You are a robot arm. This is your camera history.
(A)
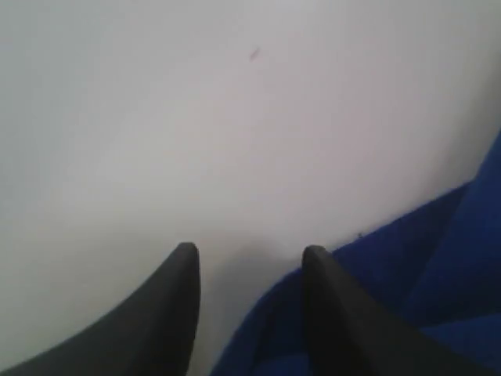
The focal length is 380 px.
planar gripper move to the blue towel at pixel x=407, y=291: 0.052 m right, 0.009 m down
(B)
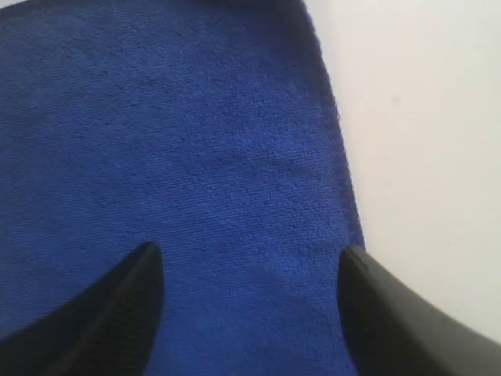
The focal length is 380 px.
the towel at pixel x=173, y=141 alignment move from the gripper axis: 0.031 m left, 0.026 m up
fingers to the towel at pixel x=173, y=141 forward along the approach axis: 0.058 m
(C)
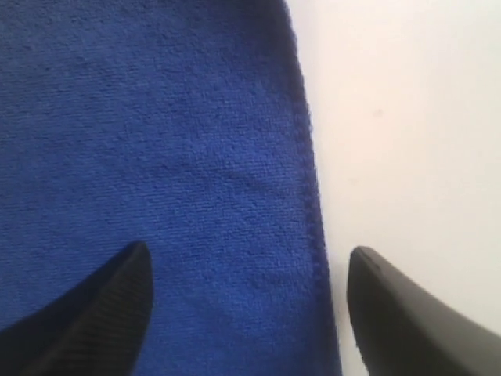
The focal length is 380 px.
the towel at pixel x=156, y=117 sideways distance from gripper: 0.031 m left
